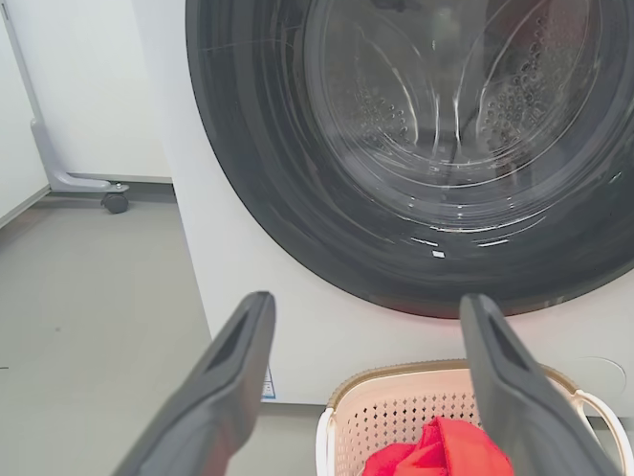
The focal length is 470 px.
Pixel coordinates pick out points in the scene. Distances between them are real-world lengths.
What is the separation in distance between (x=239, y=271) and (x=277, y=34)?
0.814ft

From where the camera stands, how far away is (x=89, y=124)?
1.081m

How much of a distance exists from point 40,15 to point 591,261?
106.8 centimetres

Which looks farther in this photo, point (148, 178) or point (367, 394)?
point (148, 178)

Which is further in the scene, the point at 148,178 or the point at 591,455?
the point at 148,178

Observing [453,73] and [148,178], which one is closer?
[453,73]

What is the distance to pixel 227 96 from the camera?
400 mm

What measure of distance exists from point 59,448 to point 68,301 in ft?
1.087

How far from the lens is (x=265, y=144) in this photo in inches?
16.61

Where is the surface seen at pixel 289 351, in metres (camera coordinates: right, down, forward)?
(-0.032, 0.137, 0.576)

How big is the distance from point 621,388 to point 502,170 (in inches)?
12.39

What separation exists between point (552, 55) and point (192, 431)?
431mm

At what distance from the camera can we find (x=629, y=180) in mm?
365

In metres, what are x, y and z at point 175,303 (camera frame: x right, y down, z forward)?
(-0.247, 0.116, 0.871)

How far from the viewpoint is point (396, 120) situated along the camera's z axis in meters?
0.460

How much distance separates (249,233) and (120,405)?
0.351 m

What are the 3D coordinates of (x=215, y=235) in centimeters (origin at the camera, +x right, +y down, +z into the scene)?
(-10.4, -0.2, 50.6)

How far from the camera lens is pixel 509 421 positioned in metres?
0.071

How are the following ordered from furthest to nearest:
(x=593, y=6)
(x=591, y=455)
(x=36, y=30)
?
(x=36, y=30) → (x=593, y=6) → (x=591, y=455)

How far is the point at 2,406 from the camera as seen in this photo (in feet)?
2.260

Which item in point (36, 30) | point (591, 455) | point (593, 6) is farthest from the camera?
point (36, 30)

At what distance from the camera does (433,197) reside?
0.474 meters

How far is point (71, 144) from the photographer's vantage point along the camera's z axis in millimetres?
1120
